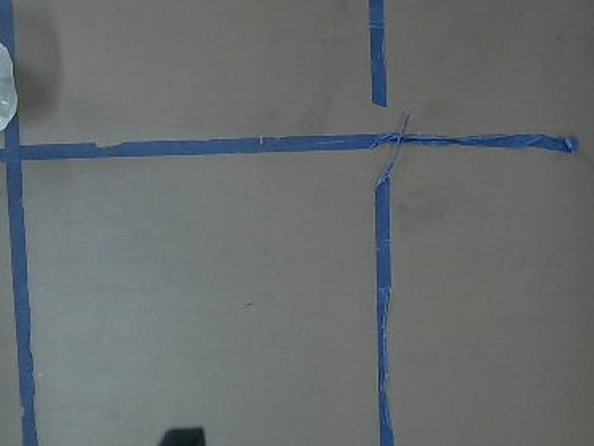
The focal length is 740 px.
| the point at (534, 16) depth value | 18.9 inches |
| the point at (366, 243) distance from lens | 20.0 inches |
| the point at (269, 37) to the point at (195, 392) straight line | 9.7 inches |
